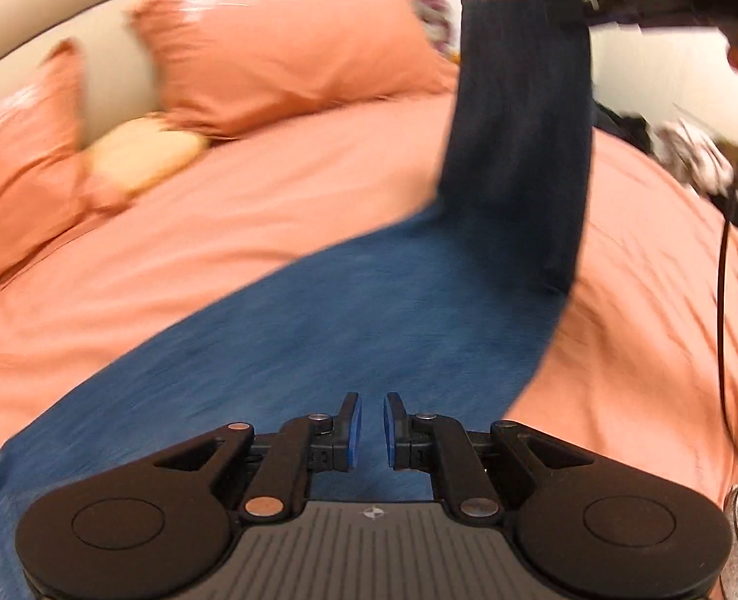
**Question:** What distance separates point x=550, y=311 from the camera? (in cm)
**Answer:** 30.1 cm

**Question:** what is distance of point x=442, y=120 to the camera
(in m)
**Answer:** 0.626 m

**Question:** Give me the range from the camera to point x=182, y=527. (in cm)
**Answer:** 4.8 cm

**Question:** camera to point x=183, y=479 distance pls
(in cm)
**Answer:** 6.2 cm

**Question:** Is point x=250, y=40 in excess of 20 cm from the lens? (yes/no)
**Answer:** Yes

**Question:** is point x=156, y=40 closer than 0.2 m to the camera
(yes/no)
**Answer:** No

